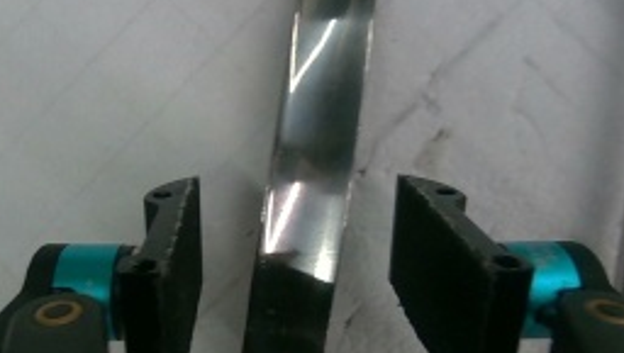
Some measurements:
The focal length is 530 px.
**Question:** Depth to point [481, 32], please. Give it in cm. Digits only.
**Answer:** 12.2

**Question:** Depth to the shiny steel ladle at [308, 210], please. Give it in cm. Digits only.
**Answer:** 9.5

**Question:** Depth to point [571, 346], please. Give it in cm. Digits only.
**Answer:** 6.6

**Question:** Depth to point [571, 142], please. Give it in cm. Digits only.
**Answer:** 12.1

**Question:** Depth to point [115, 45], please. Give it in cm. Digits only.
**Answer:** 11.8

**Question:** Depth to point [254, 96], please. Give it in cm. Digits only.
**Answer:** 11.9

